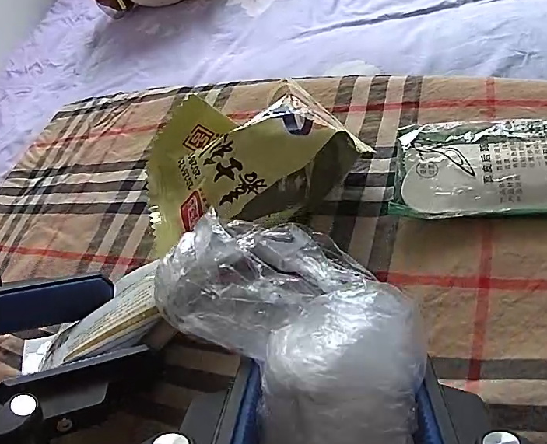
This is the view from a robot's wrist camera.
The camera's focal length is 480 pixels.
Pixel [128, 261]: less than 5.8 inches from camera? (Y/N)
N
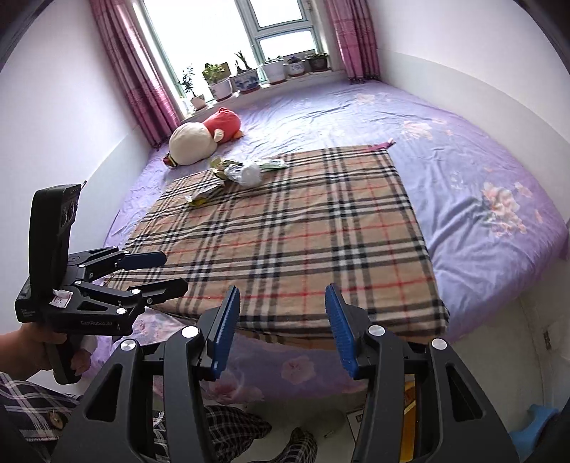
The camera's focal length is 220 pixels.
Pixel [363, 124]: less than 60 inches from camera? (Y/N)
Y
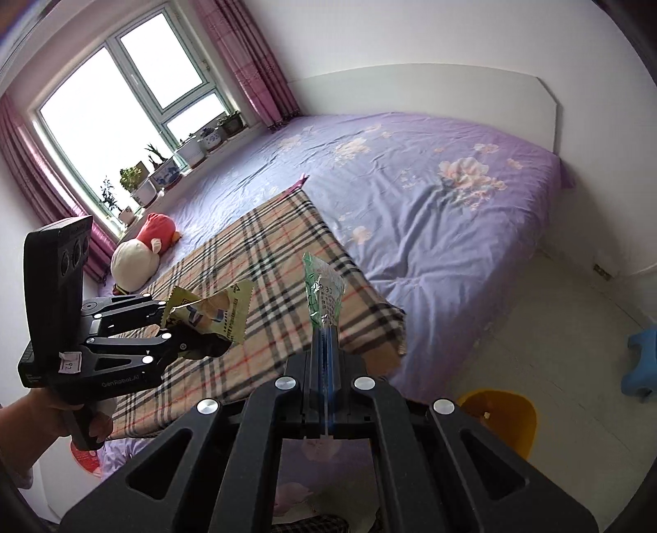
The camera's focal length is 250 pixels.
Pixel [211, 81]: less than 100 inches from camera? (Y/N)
Y
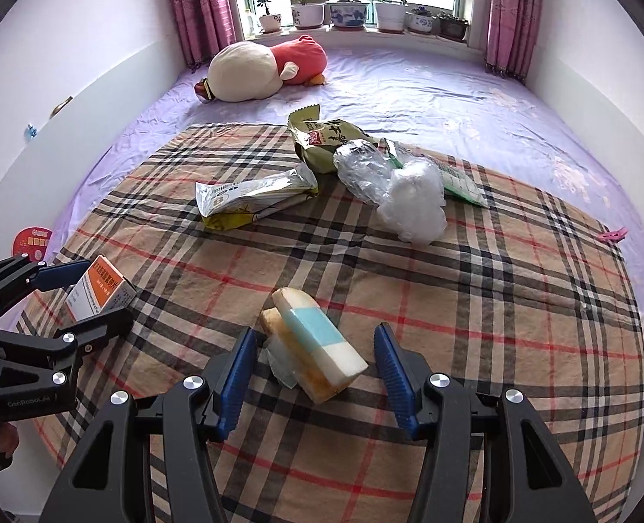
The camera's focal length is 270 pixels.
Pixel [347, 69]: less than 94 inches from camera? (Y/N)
Y
